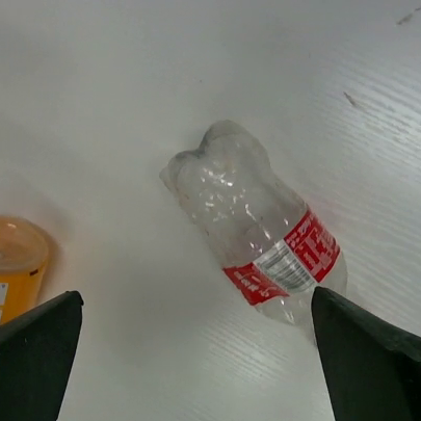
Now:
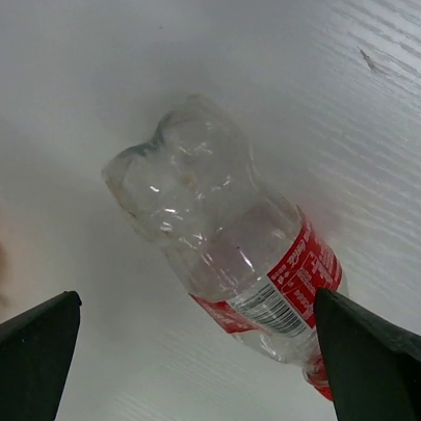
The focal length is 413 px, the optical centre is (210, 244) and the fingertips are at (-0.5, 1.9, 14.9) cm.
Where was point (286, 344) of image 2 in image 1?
[299, 302]
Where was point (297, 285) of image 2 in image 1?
[306, 249]
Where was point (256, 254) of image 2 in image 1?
[273, 228]
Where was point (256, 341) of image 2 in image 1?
[275, 308]
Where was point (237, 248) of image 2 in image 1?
[260, 222]
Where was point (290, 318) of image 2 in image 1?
[301, 274]
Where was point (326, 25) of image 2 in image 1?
[319, 76]
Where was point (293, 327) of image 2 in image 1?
[304, 281]
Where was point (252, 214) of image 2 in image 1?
[270, 198]
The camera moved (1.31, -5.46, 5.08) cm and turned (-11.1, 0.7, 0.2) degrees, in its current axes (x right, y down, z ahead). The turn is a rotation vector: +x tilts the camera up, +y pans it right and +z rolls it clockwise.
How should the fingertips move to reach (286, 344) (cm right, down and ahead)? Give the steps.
Same point in image 1: (299, 302)
Lens distortion: small
With the camera's turn undone = (299, 302) rotated by (11.1, -0.7, -0.2) degrees = (293, 221)
Parallax in y = 221 - 344 = -123 px
Pixels from centre = 221 - 244 = -23 px
Depth = (focal length * move down - pixels from centre * move ahead) / parallax = (413 * (-5.46) - (-23) * 5.08) / (-123) = (-2254.98 - (-116.84)) / (-123) = -2138.14 / (-123) = 17.4 cm
Right of the camera = (x - centre x) * depth / focal length = (286 - 210) * 17.4 / 413 = 3.2 cm
Down from the camera = (y - centre y) * depth / focal length = (344 - 244) * 17.4 / 413 = 4.2 cm
From the fingertips = (right, down, depth) - fingertips = (3.2, 4.2, 17.4) - (-0.5, 1.9, 14.9) = (3.7, 2.3, 2.5) cm
Would closing now pinch that exact spot? no
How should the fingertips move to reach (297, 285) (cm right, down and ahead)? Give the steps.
Same point in image 1: (306, 249)
Lens distortion: small
With the camera's turn undone = (306, 249) rotated by (11.1, -0.7, -0.2) degrees = (302, 168)
Parallax in y = 168 - 285 = -117 px
Pixels from centre = 168 - 244 = -76 px
Depth = (focal length * move down - pixels from centre * move ahead) / parallax = (413 * (-5.46) - (-76) * 5.08) / (-117) = (-2254.98 - (-386.08)) / (-117) = -1868.9 / (-117) = 16.0 cm
Right of the camera = (x - centre x) * depth / focal length = (297 - 210) * 16.0 / 413 = 3.4 cm
Down from the camera = (y - centre y) * depth / focal length = (285 - 244) * 16.0 / 413 = 1.6 cm
From the fingertips = (right, down, depth) - fingertips = (3.4, 1.6, 16.0) - (-0.5, 1.9, 14.9) = (3.9, -0.3, 1.1) cm
Would closing now pinch that exact spot? maybe
